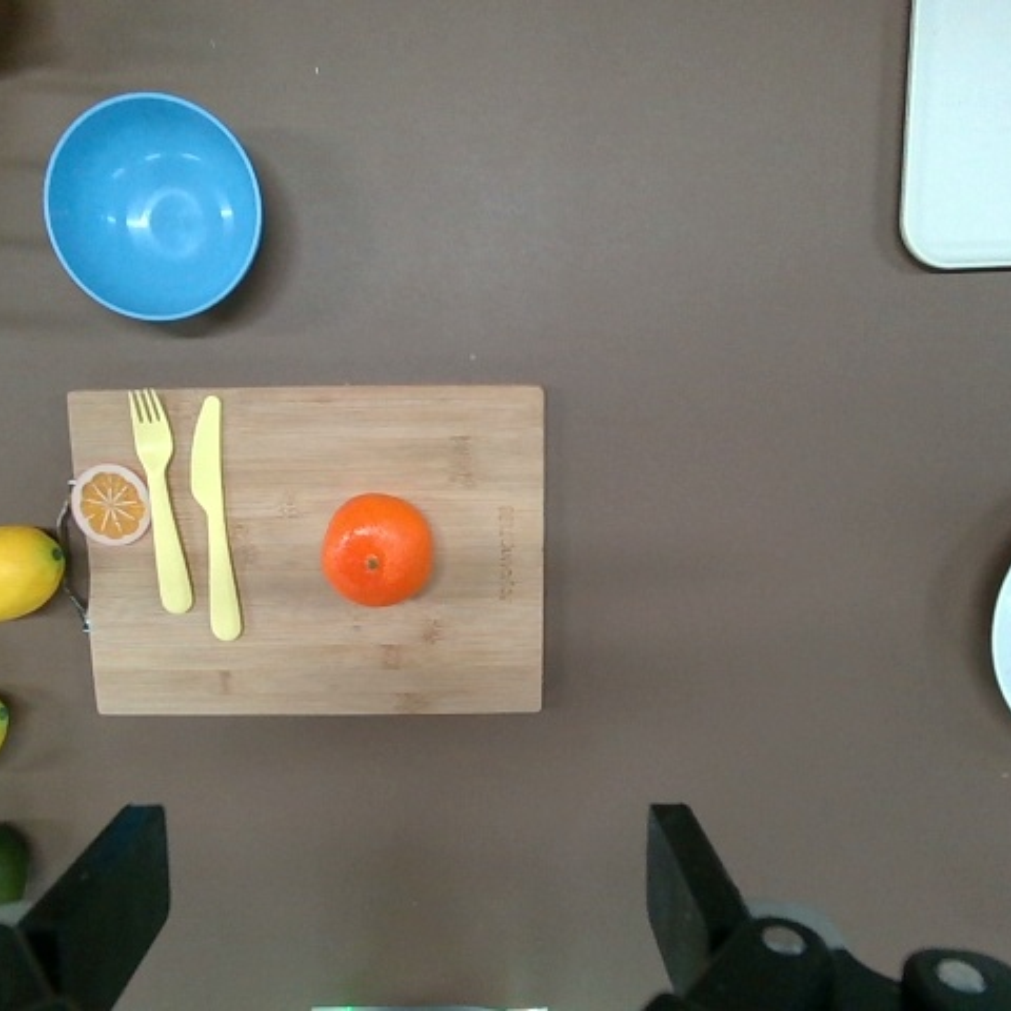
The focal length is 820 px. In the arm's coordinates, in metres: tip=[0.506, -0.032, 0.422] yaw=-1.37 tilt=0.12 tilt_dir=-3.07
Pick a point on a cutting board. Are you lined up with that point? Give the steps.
Cutting board: pixel (458, 451)
Where the gripper would land: (456, 481)
Gap right in the picture ≈ 0.002 m
Gap up in the picture ≈ 0.020 m
Picture right, in the arm's axes = (cos(yaw), sin(yaw)) = (cos(-1.37), sin(-1.37)) = (0.199, -0.980)
Picture up, in the arm's axes = (-sin(yaw), cos(yaw)) = (0.980, 0.199)
Move = gap right · picture right + gap up · picture up = 0.002 · (0.199, -0.980) + 0.020 · (0.980, 0.199) = (0.020, 0.002) m
Target = tip + move = (0.506, -0.032) + (0.020, 0.002) = (0.526, -0.030) m
Distance to move = √(0.020² + 0.002²) = 0.02010 m
Lined up (within 0.02 m)? 0.02010 ≥ 0.02, so no
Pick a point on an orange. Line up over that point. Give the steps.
Orange: pixel (378, 538)
Where the gripper would land: (456, 481)
Gap right in the picture ≈ -0.050 m
Gap up in the picture ≈ -0.028 m
Picture right, in the arm's axes = (cos(yaw), sin(yaw)) = (cos(-1.37), sin(-1.37)) = (0.199, -0.980)
Picture up, in the arm's axes = (-sin(yaw), cos(yaw)) = (0.980, 0.199)
Move = gap right · picture right + gap up · picture up = -0.050 · (0.199, -0.980) + (-0.028) · (0.980, 0.199) = (-0.037, 0.043) m
Target = tip + move = (0.506, -0.032) + (-0.037, 0.043) = (0.469, 0.011) m
Distance to move = √((-0.037)² + 0.043²) = 0.057 m
Lined up to begin with (within 0.02 m)? 0.057 ≥ 0.02, so no
